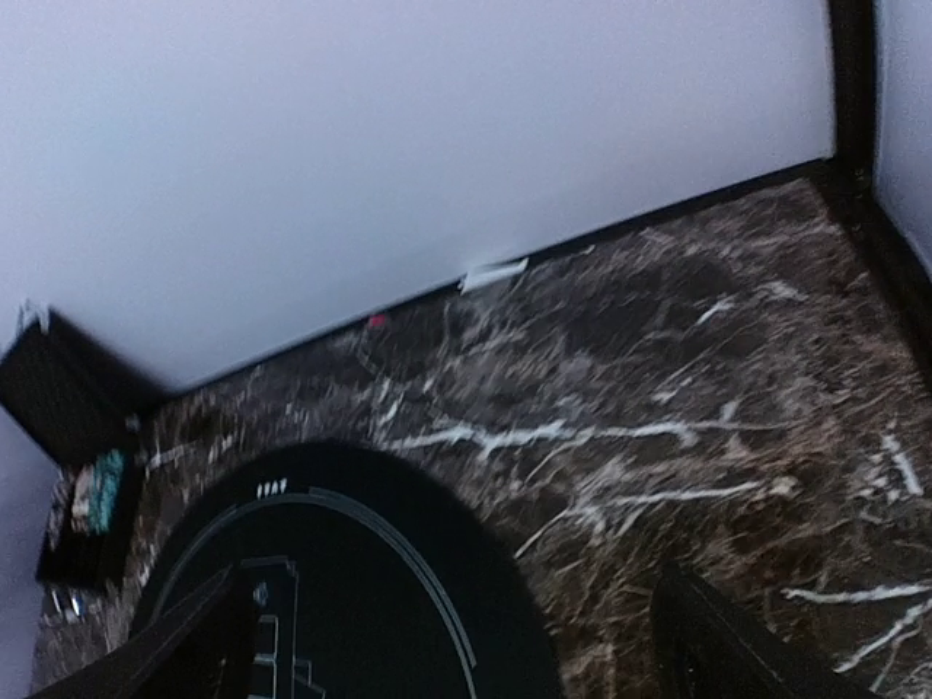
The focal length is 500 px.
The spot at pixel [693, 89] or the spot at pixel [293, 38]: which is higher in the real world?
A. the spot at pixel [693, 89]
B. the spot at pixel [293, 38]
B
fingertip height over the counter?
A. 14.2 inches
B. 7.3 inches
B
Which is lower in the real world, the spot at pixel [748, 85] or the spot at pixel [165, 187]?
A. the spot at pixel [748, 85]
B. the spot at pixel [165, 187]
A
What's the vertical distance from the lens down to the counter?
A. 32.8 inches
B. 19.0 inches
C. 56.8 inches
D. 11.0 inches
D
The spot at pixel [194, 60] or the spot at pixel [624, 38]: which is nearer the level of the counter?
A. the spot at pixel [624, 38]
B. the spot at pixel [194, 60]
A
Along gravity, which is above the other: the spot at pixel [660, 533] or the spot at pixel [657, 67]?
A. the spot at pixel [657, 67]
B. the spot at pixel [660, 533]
A
